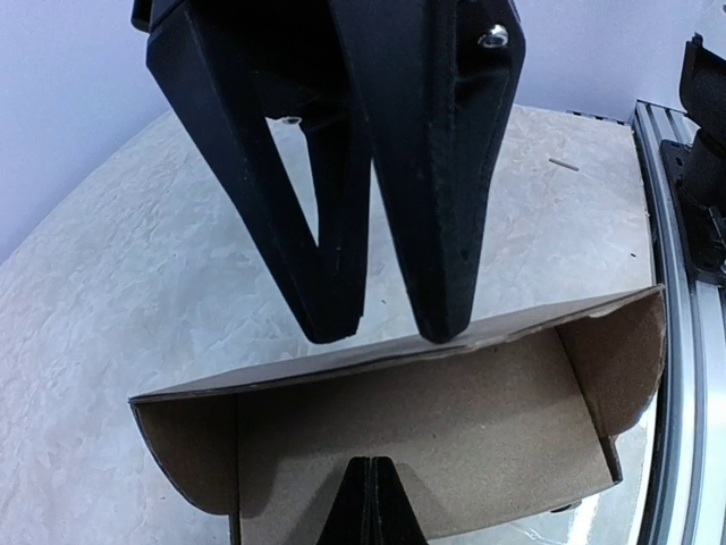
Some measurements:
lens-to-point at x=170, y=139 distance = 51cm.
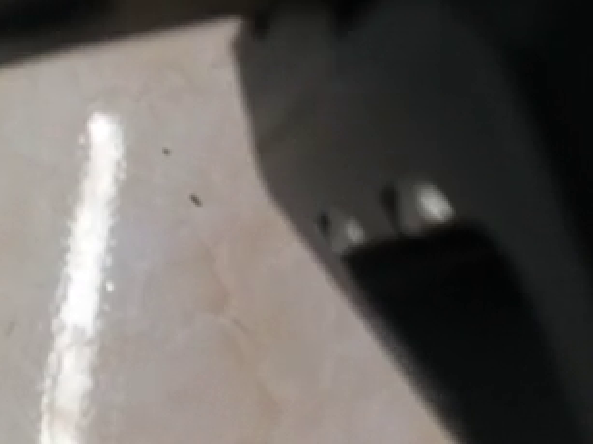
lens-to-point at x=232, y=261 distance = 23cm.
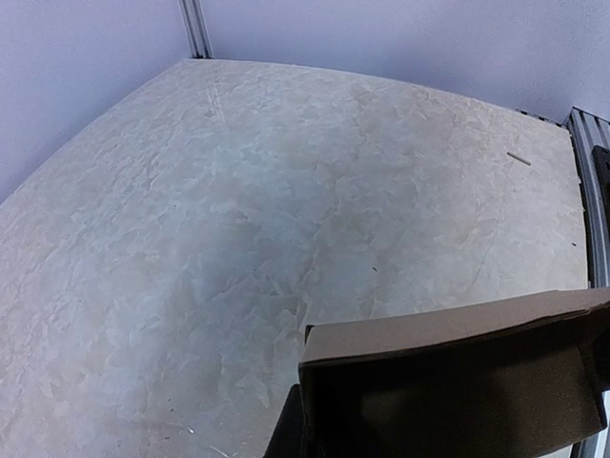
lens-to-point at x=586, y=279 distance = 22cm.
